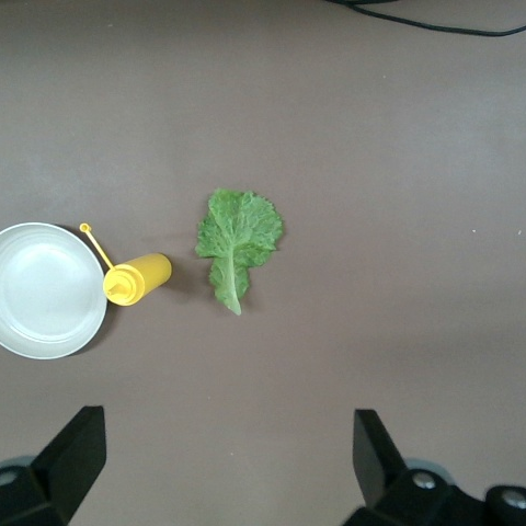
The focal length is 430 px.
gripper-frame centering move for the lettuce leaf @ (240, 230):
Left 14 mm; up 57 mm.
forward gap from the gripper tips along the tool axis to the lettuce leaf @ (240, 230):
435 mm.
